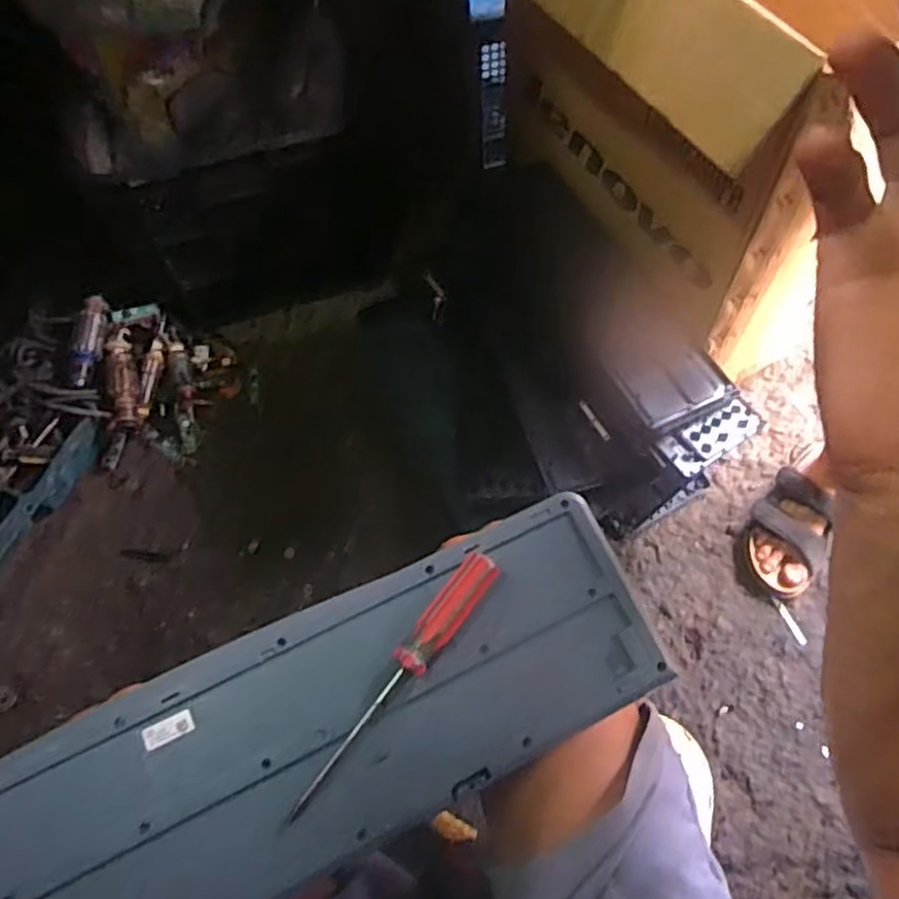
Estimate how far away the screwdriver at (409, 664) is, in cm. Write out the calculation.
Opposite edges: (489, 557), (288, 824)
Real size across the view ≈ 20.9 cm
Apparent size = √((489 - 288)² + (824 - 557)²) = 334 px
Focal length ≈ 760 px
Distance = focal length × real size / apparent size = 760 × 20.9 / 334 = 47.6 cm
